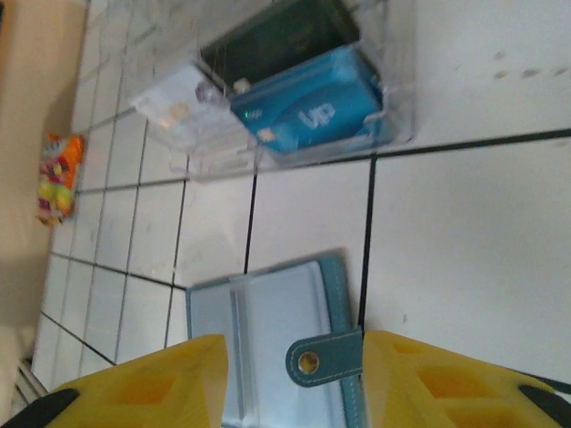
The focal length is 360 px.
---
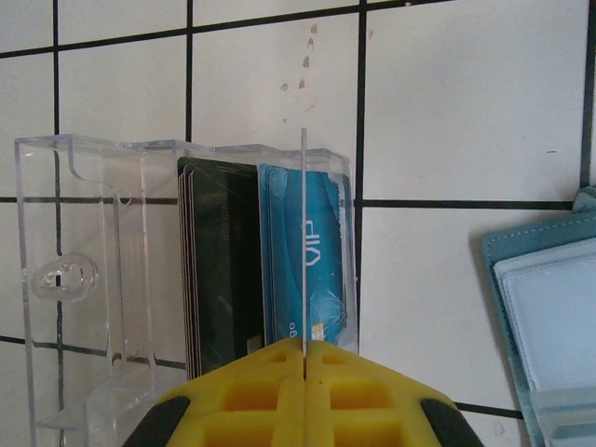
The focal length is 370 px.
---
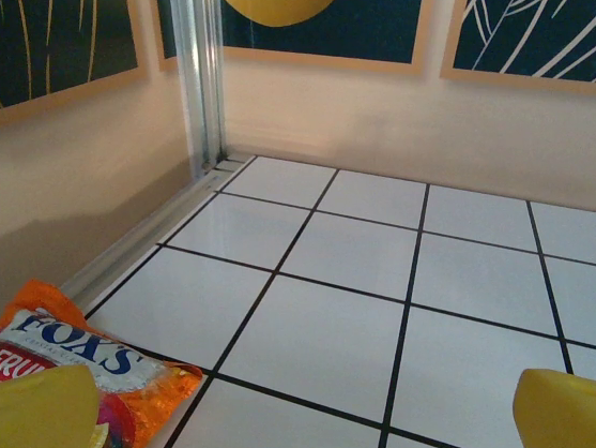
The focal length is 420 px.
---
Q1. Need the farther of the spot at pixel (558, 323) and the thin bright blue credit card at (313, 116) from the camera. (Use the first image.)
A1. thin bright blue credit card at (313, 116)

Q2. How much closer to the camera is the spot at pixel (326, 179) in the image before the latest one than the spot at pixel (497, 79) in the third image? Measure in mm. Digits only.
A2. 245

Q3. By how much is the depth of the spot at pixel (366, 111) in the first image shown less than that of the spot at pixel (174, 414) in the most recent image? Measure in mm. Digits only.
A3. 34

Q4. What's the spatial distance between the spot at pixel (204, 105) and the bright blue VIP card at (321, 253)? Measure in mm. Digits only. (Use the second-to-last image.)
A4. 112

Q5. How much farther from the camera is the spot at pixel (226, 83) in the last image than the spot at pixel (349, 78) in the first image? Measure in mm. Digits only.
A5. 343

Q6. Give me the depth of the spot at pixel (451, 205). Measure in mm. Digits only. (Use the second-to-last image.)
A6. 178

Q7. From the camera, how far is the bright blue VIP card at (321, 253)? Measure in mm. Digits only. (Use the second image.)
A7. 172

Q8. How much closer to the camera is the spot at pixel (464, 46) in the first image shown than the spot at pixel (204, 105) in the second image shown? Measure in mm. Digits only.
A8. 34

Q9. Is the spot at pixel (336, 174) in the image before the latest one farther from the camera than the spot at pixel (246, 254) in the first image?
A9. No

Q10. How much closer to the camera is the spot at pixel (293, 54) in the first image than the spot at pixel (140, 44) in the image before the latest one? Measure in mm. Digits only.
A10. 40

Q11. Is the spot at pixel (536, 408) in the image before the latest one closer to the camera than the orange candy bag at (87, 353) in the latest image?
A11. Yes

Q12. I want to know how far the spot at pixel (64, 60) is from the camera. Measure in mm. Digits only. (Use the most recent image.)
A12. 337

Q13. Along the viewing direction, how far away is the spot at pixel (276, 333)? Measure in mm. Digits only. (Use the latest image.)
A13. 268

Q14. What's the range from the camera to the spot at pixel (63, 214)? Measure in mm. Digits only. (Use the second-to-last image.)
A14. 243

